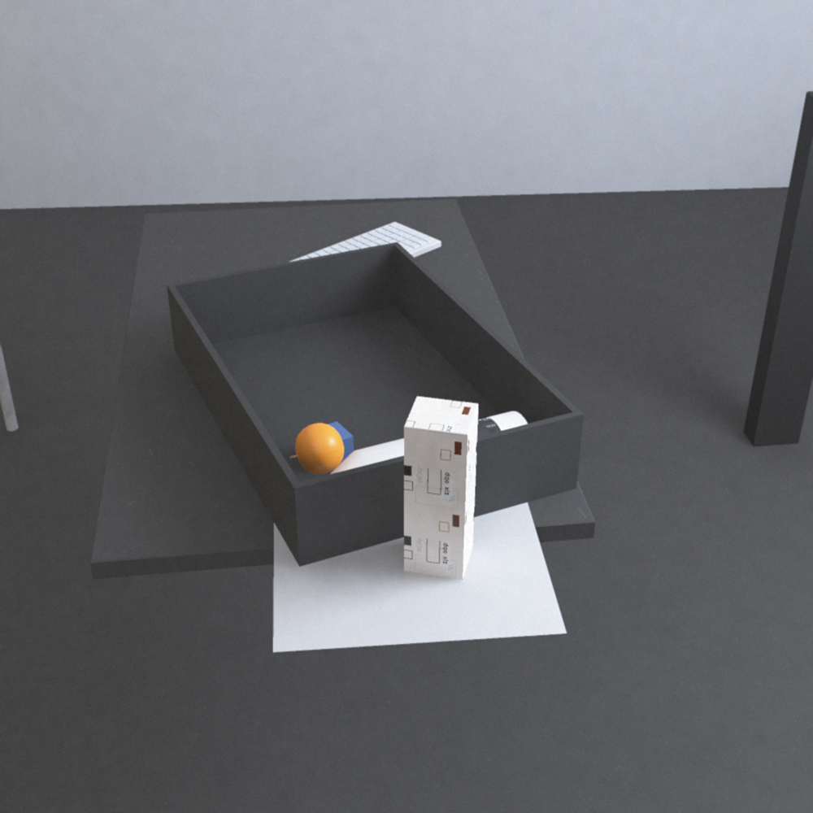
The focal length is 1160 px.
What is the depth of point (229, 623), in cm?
234.5
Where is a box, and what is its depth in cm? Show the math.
Pixel: (439, 486)
Opposite edges: (404, 486), (474, 489)
Span in pixels = √((474 − 404)² + (489 − 486)²) = 70 px
True span ≈ 8.4 cm
Distance = focal length × true span ÷ span in pixels = 1160 × 8.4 ÷ 70 = 139.2 cm
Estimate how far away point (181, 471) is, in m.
1.619
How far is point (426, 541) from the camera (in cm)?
140.5
